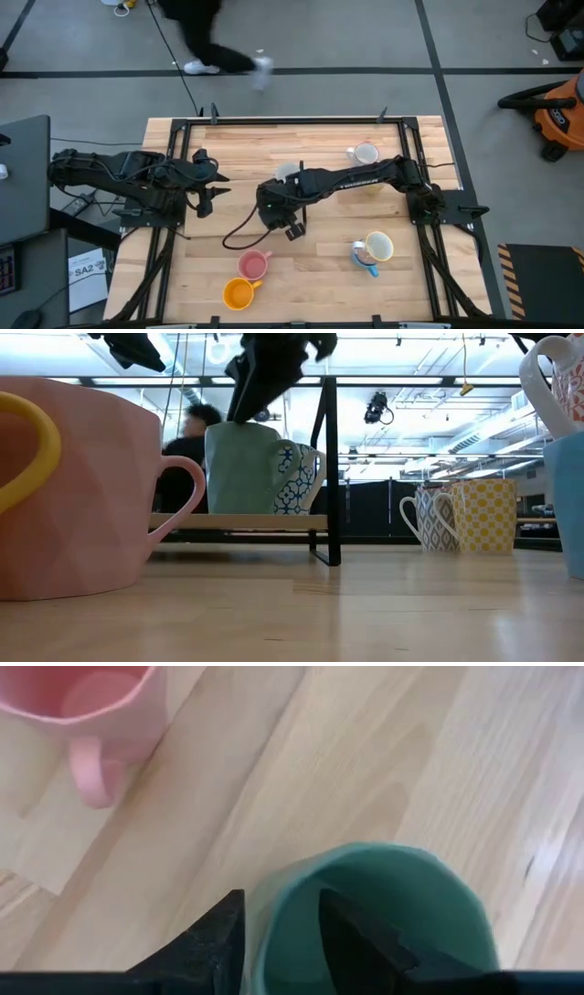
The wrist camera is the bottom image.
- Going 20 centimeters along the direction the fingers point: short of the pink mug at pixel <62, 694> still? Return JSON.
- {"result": false}
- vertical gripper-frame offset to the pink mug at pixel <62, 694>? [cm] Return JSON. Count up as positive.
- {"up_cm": 7.2}
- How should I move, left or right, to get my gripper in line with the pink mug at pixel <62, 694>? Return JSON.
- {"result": "left"}
